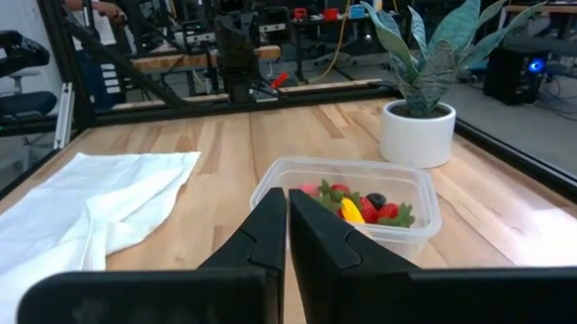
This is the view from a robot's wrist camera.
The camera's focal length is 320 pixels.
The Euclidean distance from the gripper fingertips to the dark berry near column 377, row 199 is 28.1 centimeters.
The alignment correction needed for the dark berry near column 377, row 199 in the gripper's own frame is 11.8 centimeters to the right and 12.5 centimeters down.
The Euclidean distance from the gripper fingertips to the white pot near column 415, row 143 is 40.3 centimeters.
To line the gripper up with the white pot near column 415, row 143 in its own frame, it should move 20.5 centimeters to the right and 9.9 centimeters down.
